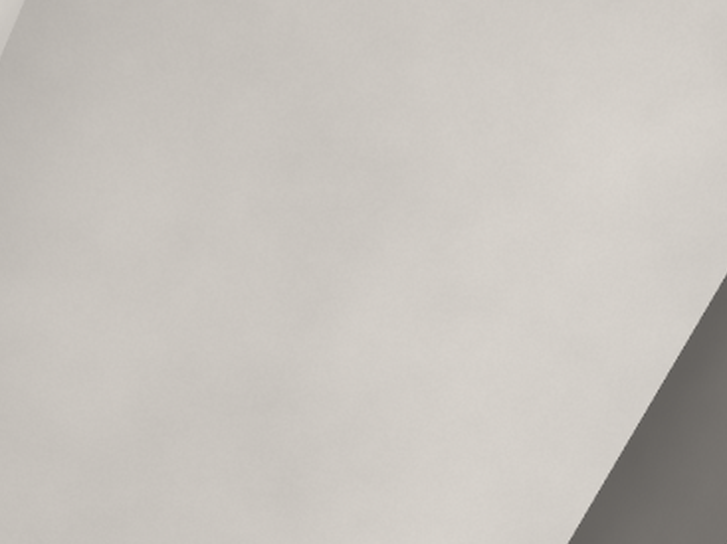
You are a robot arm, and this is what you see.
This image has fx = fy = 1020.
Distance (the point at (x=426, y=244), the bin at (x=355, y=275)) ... 1.8 centimetres.
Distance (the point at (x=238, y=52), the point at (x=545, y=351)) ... 9.9 centimetres.
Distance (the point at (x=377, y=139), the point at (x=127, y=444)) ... 9.1 centimetres.
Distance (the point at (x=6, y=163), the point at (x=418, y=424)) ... 11.2 centimetres.
